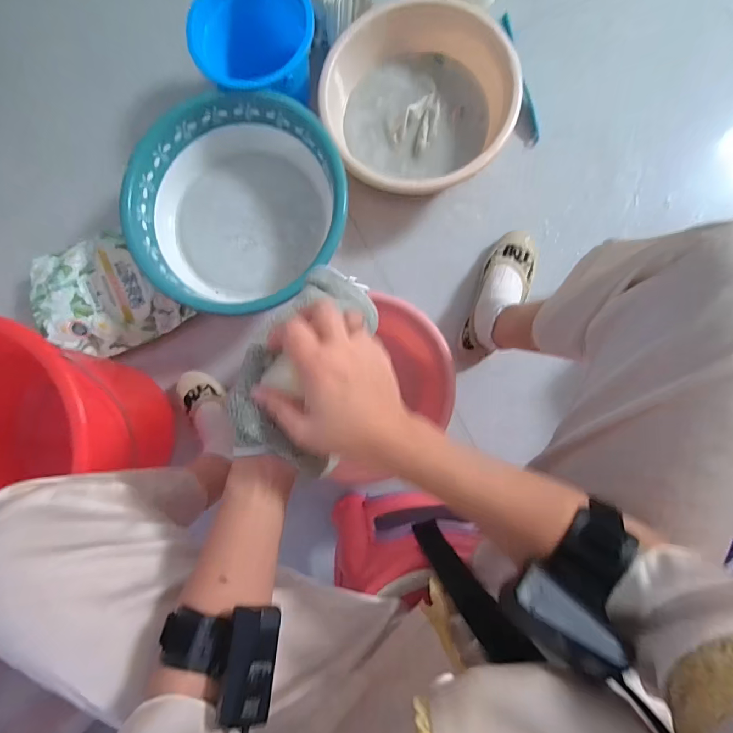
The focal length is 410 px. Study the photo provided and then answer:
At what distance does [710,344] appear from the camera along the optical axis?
0.301m

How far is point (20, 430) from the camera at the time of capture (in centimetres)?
65.6

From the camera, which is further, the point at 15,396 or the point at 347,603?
the point at 15,396

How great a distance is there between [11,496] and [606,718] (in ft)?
1.485

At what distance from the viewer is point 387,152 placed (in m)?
0.776

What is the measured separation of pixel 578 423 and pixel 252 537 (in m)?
0.298

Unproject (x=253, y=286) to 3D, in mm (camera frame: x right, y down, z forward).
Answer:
(-207, -145, 753)

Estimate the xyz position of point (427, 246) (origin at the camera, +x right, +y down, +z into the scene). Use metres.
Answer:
(0.116, -0.232, 0.807)

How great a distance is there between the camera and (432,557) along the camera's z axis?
1.464ft

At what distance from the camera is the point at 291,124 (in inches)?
27.45

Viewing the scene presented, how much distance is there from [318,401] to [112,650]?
0.254 m

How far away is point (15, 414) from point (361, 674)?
2.193 feet

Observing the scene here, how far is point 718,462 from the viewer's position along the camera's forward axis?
0.301m

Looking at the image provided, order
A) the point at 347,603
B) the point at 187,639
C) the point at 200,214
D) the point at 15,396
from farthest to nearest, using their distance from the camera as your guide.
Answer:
the point at 200,214, the point at 15,396, the point at 347,603, the point at 187,639

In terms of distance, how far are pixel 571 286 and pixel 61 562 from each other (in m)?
0.562

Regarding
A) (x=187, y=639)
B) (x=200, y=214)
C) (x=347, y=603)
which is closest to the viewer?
(x=187, y=639)

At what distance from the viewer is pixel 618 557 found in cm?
24.2

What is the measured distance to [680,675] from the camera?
202 mm

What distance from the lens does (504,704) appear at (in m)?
0.214

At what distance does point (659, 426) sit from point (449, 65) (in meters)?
0.746

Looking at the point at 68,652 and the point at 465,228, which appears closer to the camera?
the point at 68,652

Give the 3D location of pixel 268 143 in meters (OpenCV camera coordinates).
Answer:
(-0.172, -0.386, 0.723)

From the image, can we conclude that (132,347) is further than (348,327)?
Yes
